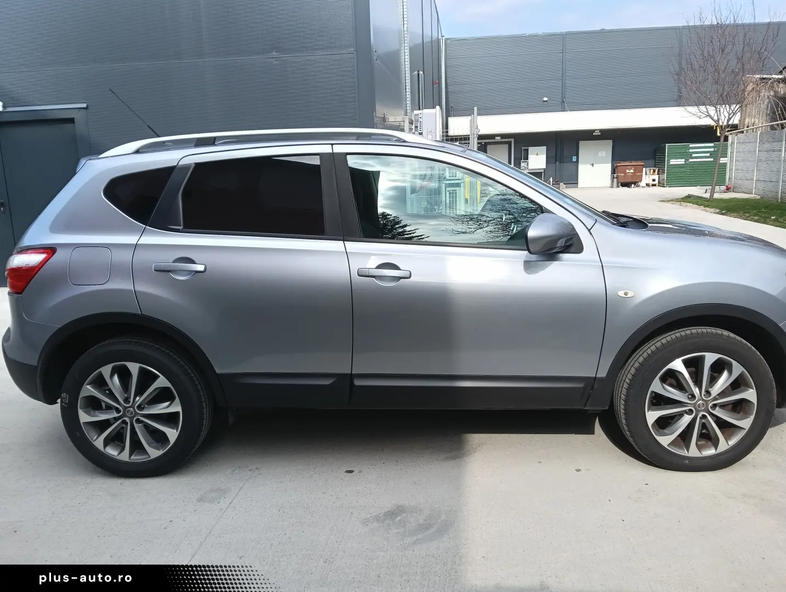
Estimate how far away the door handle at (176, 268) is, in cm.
274.5
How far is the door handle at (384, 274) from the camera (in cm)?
271.7
